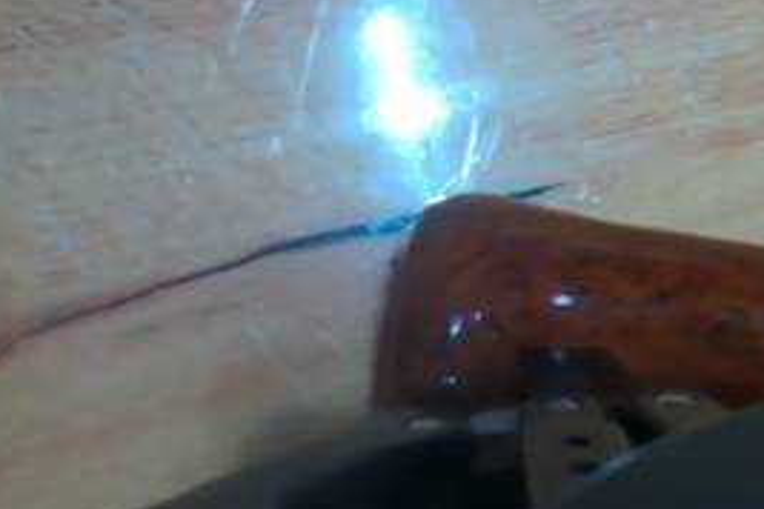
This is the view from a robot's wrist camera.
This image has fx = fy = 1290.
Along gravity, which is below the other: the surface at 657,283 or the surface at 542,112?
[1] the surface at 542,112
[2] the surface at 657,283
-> 1
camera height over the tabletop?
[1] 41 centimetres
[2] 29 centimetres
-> 2
